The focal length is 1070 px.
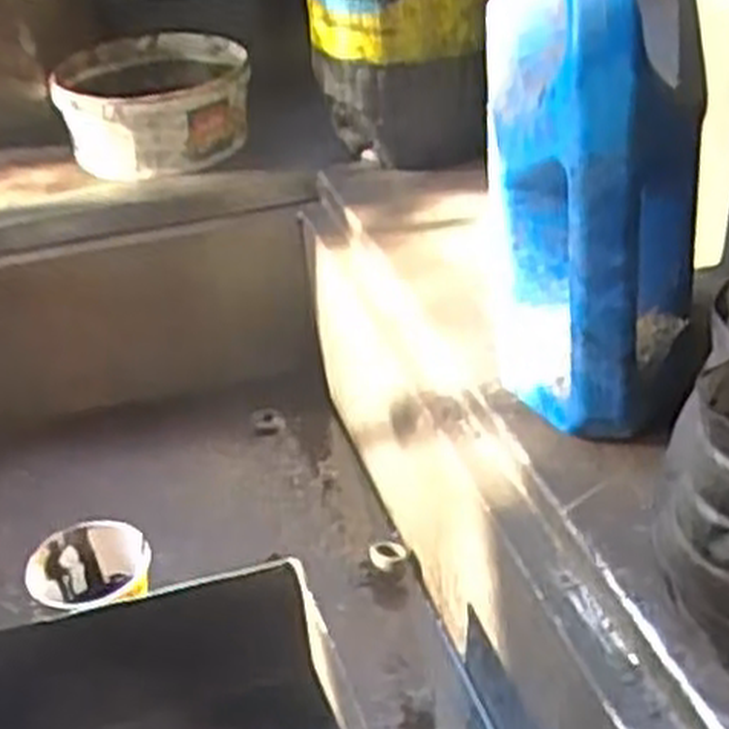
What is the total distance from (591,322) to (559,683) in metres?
0.203

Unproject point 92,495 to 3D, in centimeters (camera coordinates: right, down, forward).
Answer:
(-25.4, 12.2, 99.9)

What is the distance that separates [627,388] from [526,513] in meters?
0.097

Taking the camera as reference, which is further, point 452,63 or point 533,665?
point 452,63

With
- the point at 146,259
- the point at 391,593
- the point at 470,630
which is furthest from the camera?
the point at 146,259

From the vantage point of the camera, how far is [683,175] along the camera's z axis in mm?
638

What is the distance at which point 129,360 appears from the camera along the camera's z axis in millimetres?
1255

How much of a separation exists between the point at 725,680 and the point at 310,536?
45.9 cm

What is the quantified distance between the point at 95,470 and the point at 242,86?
41.1 centimetres

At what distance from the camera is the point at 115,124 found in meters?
1.023

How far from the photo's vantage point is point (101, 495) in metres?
1.004

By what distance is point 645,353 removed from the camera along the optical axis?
0.653 metres

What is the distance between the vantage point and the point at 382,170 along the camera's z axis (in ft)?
3.364

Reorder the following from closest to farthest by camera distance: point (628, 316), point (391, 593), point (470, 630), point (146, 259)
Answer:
1. point (628, 316)
2. point (470, 630)
3. point (391, 593)
4. point (146, 259)

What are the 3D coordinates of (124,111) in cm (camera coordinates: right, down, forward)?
(-22.6, -23.9, 99.7)

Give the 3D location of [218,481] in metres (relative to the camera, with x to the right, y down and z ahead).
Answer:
(-0.138, 0.111, 1.012)

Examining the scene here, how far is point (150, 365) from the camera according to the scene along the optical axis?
1253mm

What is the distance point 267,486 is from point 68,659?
32.0 centimetres

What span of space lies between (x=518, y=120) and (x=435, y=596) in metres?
0.395

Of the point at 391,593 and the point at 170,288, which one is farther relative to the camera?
the point at 170,288

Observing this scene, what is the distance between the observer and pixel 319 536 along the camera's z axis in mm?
922

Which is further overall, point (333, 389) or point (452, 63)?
point (333, 389)

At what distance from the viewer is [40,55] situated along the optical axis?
1.096 m
